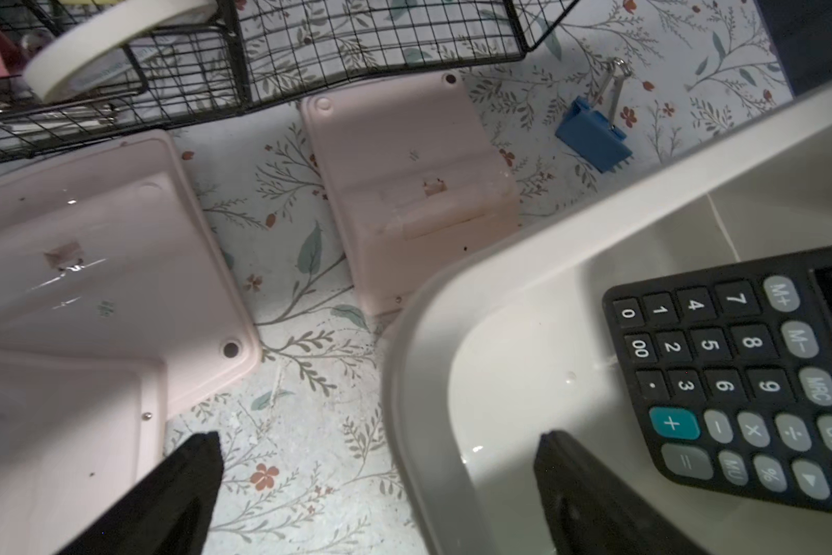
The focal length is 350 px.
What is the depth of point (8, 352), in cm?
15.2
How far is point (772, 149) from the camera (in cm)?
11.2
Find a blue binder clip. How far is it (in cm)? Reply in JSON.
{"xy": [587, 131], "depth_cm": 26.0}
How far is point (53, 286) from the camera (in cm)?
16.2
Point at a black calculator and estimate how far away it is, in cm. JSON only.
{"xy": [743, 343], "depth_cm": 17.9}
